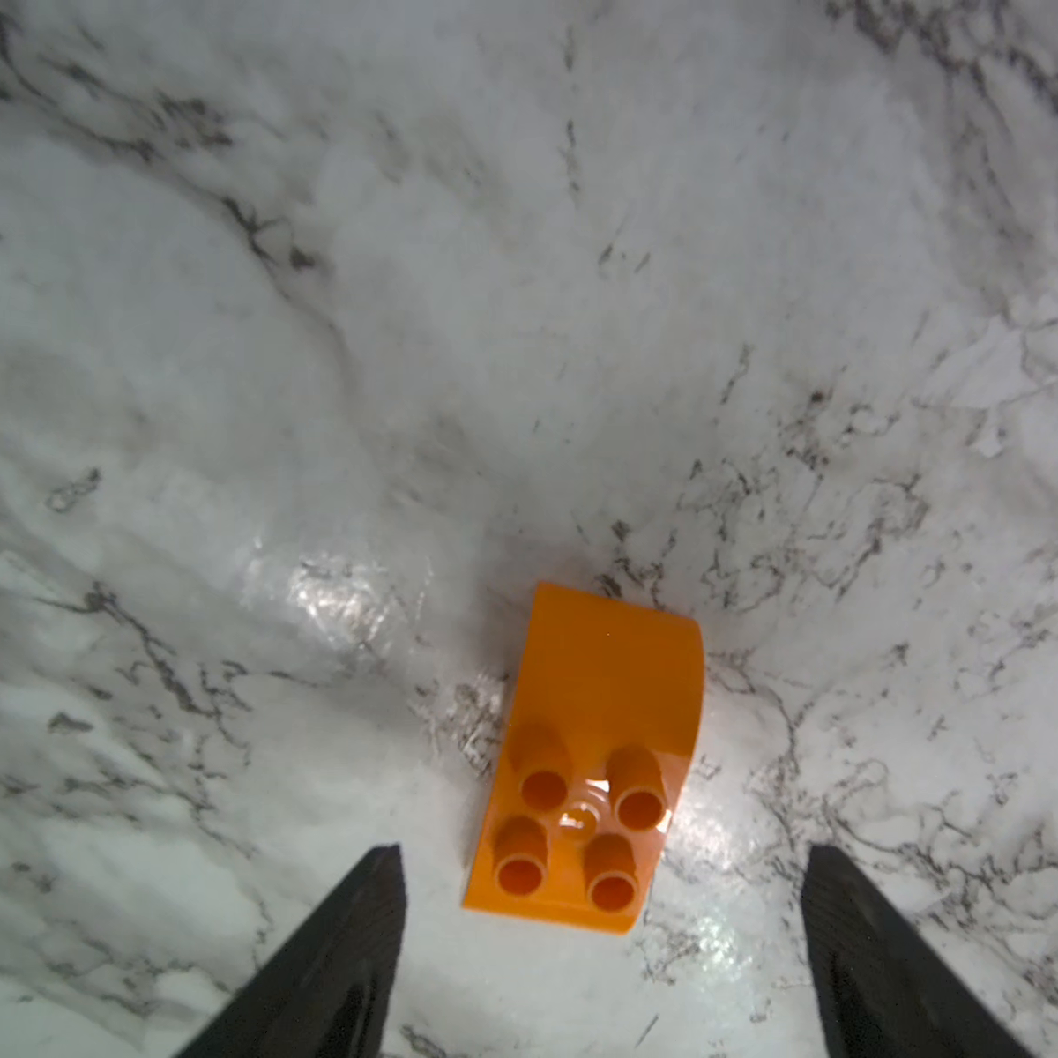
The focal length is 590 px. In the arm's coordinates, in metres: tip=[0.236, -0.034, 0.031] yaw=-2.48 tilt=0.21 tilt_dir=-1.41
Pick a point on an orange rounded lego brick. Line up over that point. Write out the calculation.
Orange rounded lego brick: at (585, 762)
Spot straight below the gripper: (592, 863)
Gap right in the picture ≈ -0.001 m
Gap up in the picture ≈ 0.017 m
Picture right, in the arm's axes = (cos(yaw), sin(yaw)) = (cos(-2.48), sin(-2.48)) = (-0.789, -0.614)
Picture up, in the arm's axes = (-sin(yaw), cos(yaw)) = (0.614, -0.789)
Move = gap right × picture right + gap up × picture up = -0.001 × (-0.789, -0.614) + 0.017 × (0.614, -0.789) = (0.011, -0.013) m
New position = tip + move = (0.236, -0.034) + (0.011, -0.013) = (0.247, -0.047) m
Length of the move = √(0.011² + (-0.013)²) = 0.017 m
Lined up to begin with (within 0.02 m)? 0.017 < 0.02, so yes
